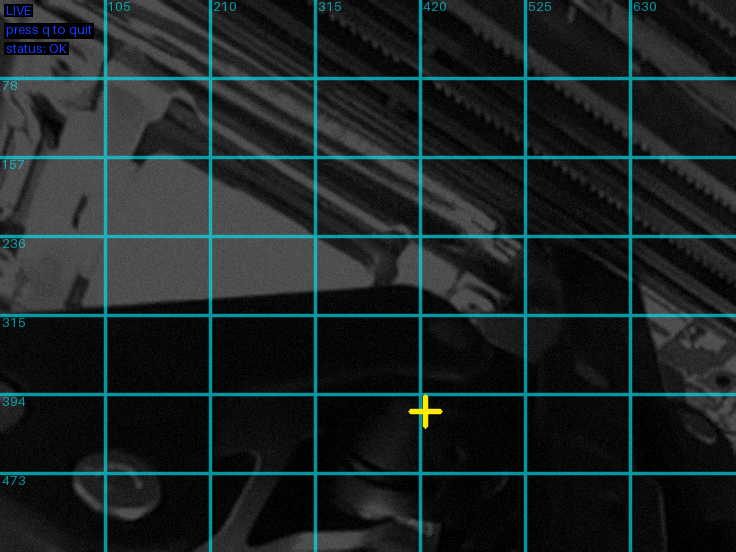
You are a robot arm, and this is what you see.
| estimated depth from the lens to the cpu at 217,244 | 0.158 metres |
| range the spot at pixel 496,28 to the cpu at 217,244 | 0.073 metres |
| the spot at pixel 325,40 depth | 0.137 metres |
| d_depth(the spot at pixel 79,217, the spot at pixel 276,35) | 0.025 metres |
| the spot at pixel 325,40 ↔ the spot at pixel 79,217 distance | 0.053 metres |
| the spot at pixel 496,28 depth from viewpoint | 0.098 metres |
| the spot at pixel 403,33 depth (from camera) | 0.133 metres |
